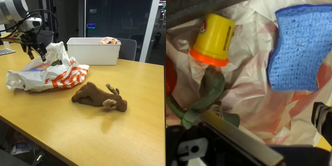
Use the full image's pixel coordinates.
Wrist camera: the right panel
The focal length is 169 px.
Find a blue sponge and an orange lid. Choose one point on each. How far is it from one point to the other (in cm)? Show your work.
Blue sponge: pixel (304, 48), depth: about 21.4 cm
Orange lid: pixel (209, 58), depth: about 20.6 cm
Gap in the image plane: about 11.9 cm
Depth gap = 21.4 - 20.6 = 0.8 cm
Straight-line distance = sqrt(gap in the image plane^2 + depth gap^2) = sqrt(11.9^2 + 0.8^2) = 11.9 cm
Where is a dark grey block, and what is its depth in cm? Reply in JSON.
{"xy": [180, 11], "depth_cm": 17.4}
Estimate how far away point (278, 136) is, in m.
0.271
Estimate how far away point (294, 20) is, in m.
0.199
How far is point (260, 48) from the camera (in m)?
0.232
